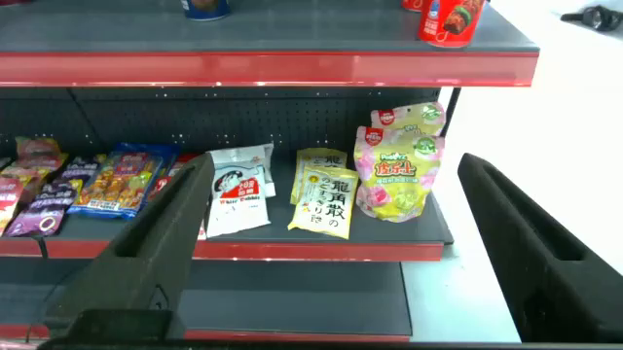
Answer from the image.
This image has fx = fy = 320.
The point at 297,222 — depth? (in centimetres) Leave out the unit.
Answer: 71.3
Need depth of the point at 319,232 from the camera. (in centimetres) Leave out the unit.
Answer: 71.1
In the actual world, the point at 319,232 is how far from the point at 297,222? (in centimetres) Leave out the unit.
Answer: 5.4
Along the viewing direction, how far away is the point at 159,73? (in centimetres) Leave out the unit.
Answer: 40.0
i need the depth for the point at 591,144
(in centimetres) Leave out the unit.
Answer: 183.4
